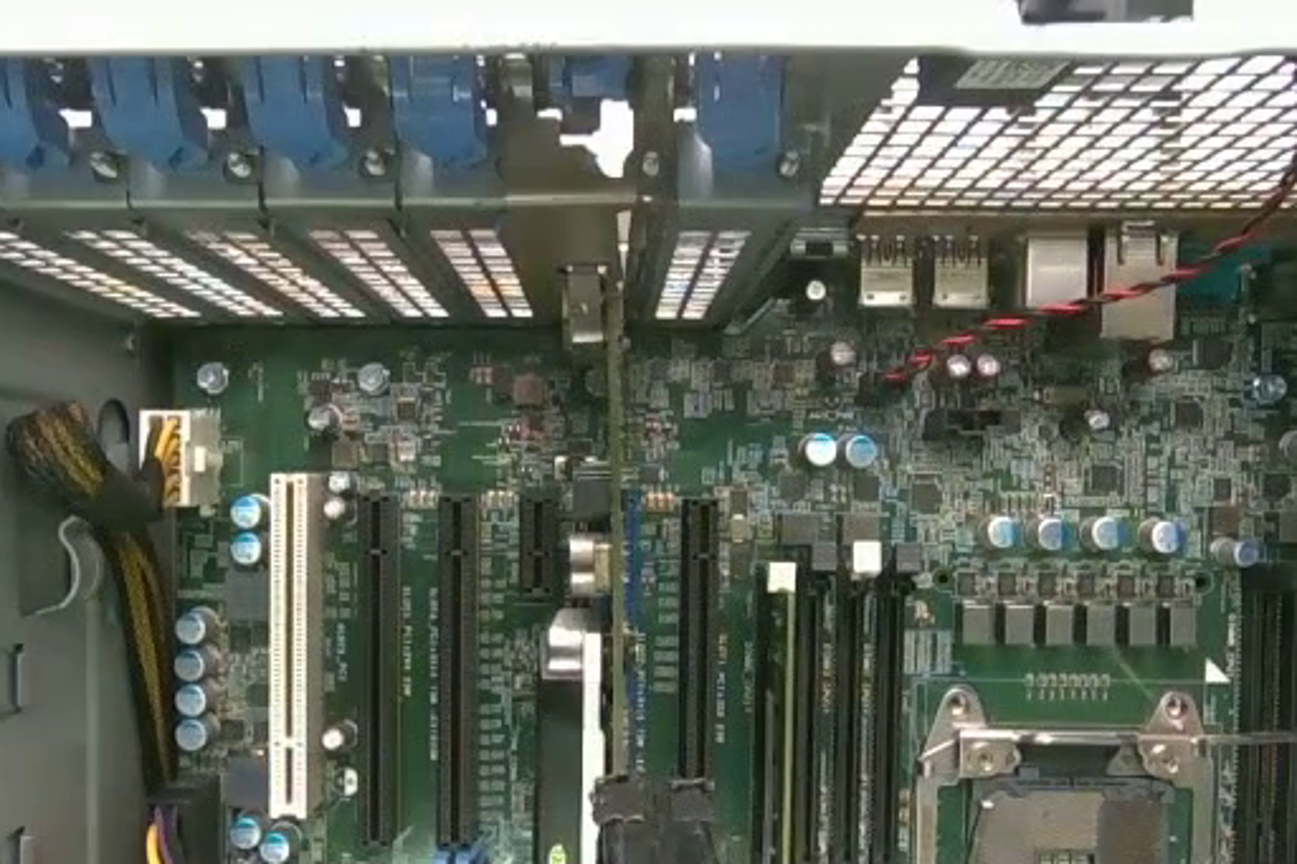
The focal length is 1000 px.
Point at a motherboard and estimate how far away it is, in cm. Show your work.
Location: (933, 614)
Edge pixels: (181, 628), (1295, 628)
Size in pixels = 1295 - 181 = 1114 px
True size ≈ 28.2 cm
Distance from the camera = focal length * true size / size in pixels = 1000 * 28.2 / 1114 = 25.3 cm
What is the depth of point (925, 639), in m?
0.254
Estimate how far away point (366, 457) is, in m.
0.256
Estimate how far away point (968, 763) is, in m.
0.250
